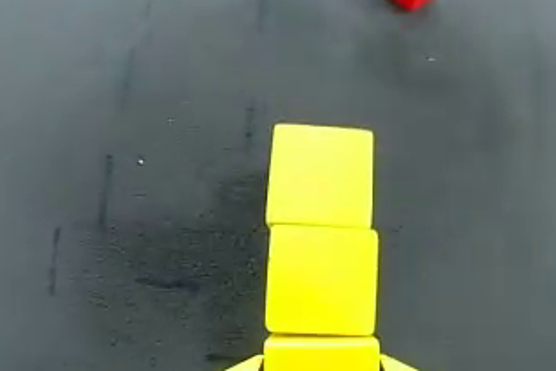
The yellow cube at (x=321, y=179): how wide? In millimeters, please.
Looks like 28 mm.
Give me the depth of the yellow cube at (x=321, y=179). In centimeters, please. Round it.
It's about 10 cm away.
